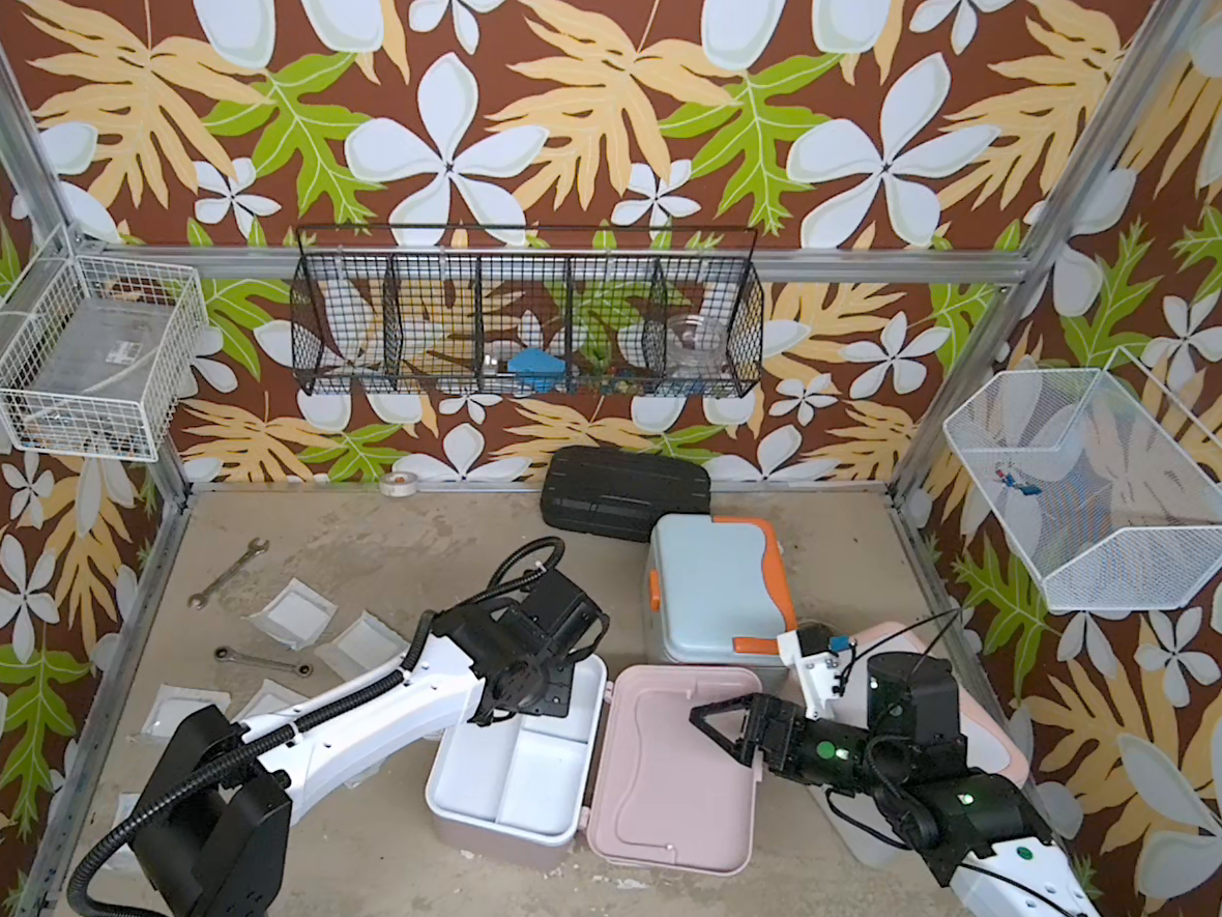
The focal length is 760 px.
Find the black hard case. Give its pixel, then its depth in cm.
(622, 491), 112.1 cm
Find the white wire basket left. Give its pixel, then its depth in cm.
(88, 367), 86.6 cm
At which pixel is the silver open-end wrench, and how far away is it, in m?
(255, 545), 1.156 m
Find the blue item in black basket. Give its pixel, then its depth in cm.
(540, 371), 96.4 cm
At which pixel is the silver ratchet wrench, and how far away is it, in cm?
(225, 654), 103.1 cm
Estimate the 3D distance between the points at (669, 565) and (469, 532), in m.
0.36
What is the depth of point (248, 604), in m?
1.09
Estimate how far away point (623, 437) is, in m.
1.20
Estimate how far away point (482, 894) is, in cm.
84.3
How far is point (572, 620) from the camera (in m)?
0.67
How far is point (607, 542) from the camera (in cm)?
114.3
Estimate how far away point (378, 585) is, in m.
1.12
